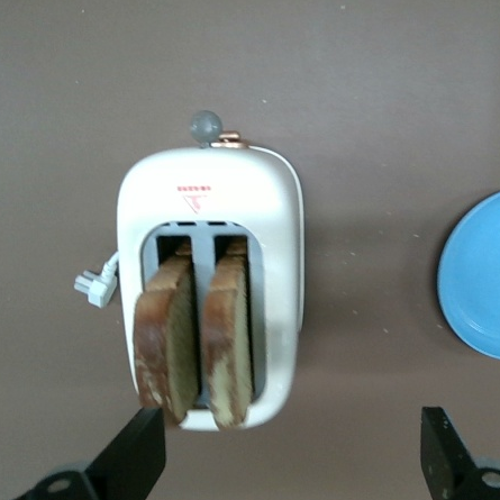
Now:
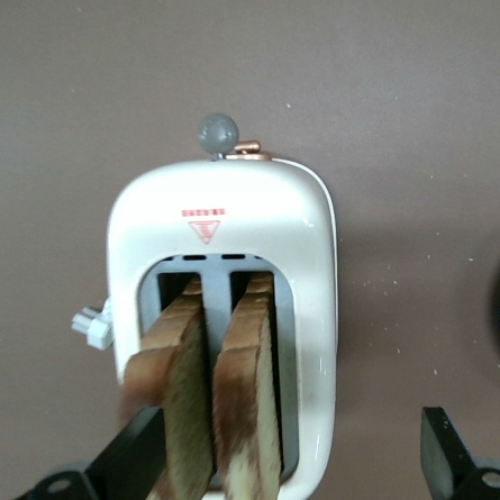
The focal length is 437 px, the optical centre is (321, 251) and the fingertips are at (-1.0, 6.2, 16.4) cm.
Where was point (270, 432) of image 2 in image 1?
[244, 358]
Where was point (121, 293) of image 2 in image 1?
[128, 251]
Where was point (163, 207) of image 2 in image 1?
[163, 183]
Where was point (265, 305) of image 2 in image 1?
[241, 262]
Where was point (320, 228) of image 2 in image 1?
[288, 204]
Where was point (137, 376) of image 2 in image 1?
[145, 306]
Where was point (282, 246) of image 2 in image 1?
[256, 217]
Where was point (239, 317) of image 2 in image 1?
[221, 269]
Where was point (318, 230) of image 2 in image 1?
[286, 206]
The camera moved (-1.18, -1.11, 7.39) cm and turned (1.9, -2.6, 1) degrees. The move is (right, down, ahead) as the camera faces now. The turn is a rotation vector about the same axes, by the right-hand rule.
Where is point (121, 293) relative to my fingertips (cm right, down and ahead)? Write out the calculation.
Same point in image 1: (128, 251)
Lens distortion: small
Without the rotation = (128, 251) rotated by (-1.9, 2.6, -1) degrees = (151, 269)
Parallax in x = 151 - 121 = 30 px
Pixels from centre = 151 - 321 = -170 px
Depth = (focal length * move right - pixels from centre * move ahead) / parallax = (437 * (-1.18) - (-170) * 7.39) / 30 = (-515.66 - (-1256.3)) / 30 = 740.64 / 30 = 24.7 cm
Right of the camera = (x - centre x) * depth / focal length = (121 - 321) * 24.7 / 437 = -11.3 cm
Down from the camera = (y - centre y) * depth / focal length = (293 - 251) * 24.7 / 437 = 2.4 cm
From the fingertips = (right, down, depth) - fingertips = (-11.3, 2.4, 24.7) - (-1.0, 6.2, 16.4) = (-10.3, -3.8, 8.3) cm
Would the fingertips close on that exact spot? no
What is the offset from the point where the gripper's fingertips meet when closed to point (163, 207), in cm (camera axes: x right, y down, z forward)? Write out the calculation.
Same point in image 1: (163, 183)
Lens distortion: small
Without the rotation = (163, 183) rotated by (-1.9, 2.6, -1) degrees = (185, 201)
Parallax in x = 185 - 163 = 22 px
Pixels from centre = 185 - 321 = -136 px
Depth = (focal length * move right - pixels from centre * move ahead) / parallax = (437 * (-1.18) - (-136) * 7.39) / 22 = (-515.66 - (-1005.04)) / 22 = 489.38 / 22 = 22.2 cm
Right of the camera = (x - centre x) * depth / focal length = (163 - 321) * 22.2 / 437 = -8.0 cm
Down from the camera = (y - centre y) * depth / focal length = (207 - 251) * 22.2 / 437 = -2.2 cm
From the fingertips = (right, down, depth) - fingertips = (-8.0, -2.2, 22.2) - (-1.0, 6.2, 16.4) = (-7.0, -8.4, 5.8) cm
Would the fingertips close on that exact spot? no
